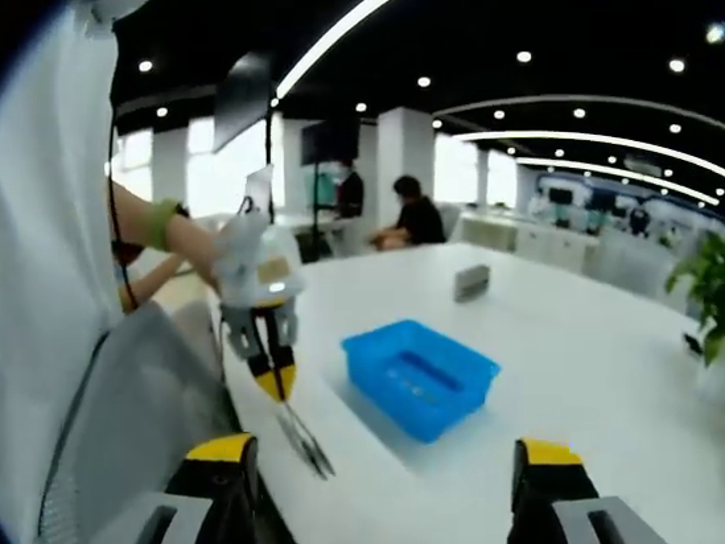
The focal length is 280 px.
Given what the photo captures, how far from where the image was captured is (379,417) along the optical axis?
28.4cm

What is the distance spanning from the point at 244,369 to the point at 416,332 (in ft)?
0.86

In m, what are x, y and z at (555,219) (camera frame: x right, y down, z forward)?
(3.284, -1.006, 3.976)

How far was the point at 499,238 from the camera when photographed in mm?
3008

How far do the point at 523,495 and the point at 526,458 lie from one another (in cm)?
2.5

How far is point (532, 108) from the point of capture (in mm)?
3002

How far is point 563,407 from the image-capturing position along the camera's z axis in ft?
0.85

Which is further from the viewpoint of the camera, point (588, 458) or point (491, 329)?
point (491, 329)

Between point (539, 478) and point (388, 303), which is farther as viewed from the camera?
point (388, 303)

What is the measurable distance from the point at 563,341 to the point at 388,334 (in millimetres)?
337

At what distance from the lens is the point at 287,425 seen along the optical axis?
271mm

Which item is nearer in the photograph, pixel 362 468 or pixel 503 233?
pixel 362 468

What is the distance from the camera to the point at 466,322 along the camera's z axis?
50.9cm

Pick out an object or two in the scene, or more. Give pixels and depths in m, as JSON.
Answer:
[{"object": "tweezers", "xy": [305, 442], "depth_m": 0.247}, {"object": "container", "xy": [420, 370], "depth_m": 0.364}]

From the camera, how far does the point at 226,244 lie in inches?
8.34

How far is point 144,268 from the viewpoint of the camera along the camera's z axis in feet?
10.62

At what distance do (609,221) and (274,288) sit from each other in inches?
202.33

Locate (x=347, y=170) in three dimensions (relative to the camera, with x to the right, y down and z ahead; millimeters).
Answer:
(-148, -972, 2577)
